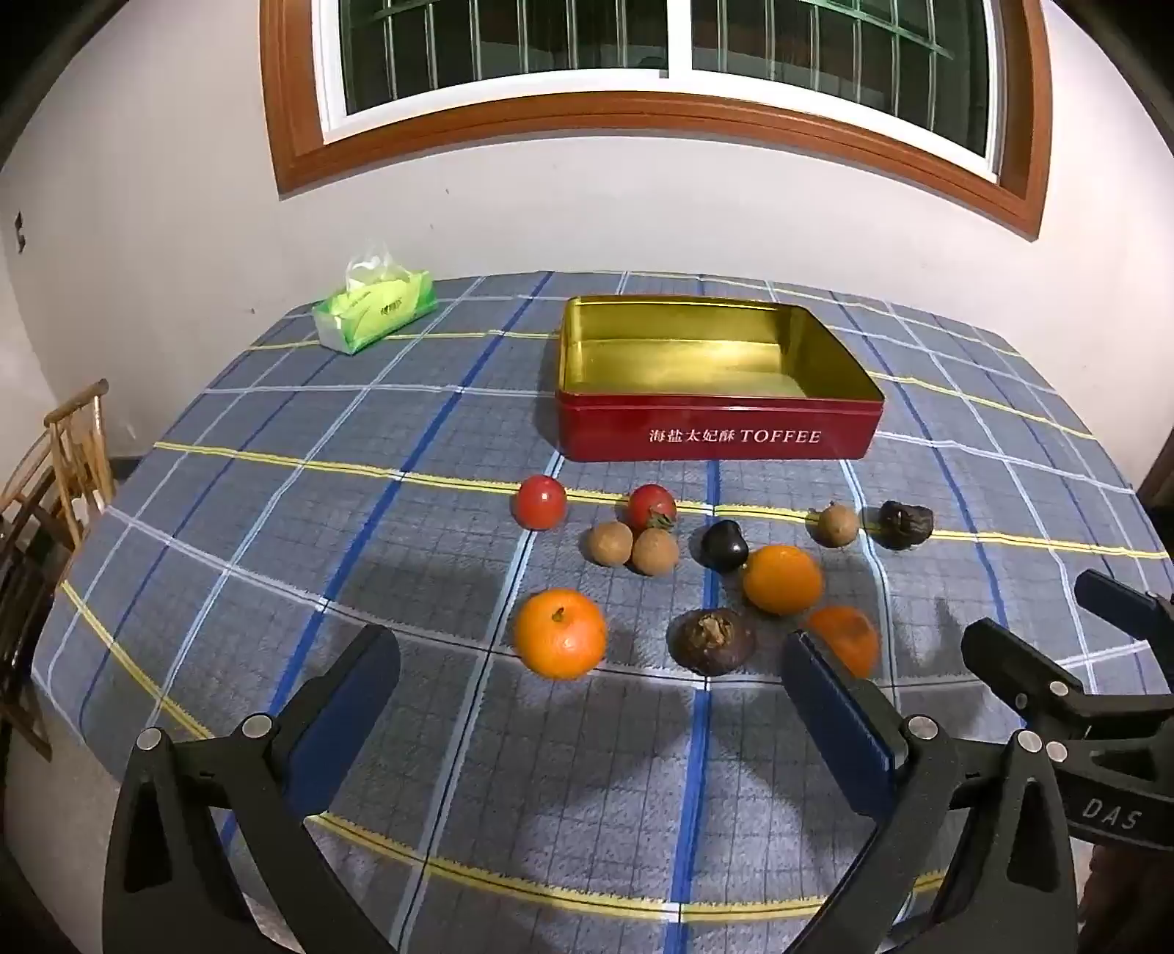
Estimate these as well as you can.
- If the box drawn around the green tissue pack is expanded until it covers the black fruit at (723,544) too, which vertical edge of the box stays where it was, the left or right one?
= left
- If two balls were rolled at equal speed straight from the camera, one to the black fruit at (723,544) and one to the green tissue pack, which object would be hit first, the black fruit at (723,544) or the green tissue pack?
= the black fruit
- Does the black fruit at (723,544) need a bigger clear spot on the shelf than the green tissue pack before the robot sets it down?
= no
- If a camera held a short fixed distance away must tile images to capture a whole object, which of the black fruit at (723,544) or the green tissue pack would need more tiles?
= the green tissue pack
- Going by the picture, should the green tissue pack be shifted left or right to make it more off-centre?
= left
